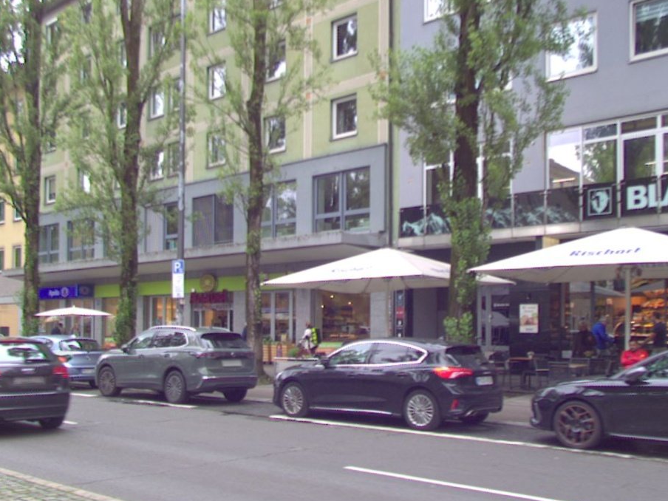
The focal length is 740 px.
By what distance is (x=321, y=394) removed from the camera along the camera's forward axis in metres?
12.7

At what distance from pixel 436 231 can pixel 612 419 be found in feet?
45.0

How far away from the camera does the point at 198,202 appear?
108ft

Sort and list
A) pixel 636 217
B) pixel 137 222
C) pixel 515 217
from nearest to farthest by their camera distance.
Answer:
1. pixel 636 217
2. pixel 515 217
3. pixel 137 222

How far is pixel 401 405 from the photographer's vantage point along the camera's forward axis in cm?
1155

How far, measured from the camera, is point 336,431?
11.5 meters

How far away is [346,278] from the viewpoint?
18675 millimetres

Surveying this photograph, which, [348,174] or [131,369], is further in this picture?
[348,174]

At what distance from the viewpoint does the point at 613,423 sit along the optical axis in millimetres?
9447

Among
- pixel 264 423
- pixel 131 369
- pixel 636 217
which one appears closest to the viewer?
pixel 264 423

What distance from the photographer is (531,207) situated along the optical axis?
20863 mm

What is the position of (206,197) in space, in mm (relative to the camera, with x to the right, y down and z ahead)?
(-5560, -2225, 32240)

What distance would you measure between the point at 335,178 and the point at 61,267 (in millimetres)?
16655

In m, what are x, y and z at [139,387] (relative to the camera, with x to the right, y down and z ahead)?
(-4.28, 2.93, 15.97)

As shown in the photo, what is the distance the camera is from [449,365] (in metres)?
11.4

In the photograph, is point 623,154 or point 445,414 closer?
point 445,414

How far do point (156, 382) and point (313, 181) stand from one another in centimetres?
1384

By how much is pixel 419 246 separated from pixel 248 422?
1171 cm

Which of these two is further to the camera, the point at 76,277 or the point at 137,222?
the point at 76,277

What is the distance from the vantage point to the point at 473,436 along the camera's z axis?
11129 millimetres

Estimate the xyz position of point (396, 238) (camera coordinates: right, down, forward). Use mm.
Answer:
(2128, -393, 25514)

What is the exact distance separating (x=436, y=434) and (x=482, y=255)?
6616mm

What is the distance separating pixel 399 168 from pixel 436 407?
1538 cm
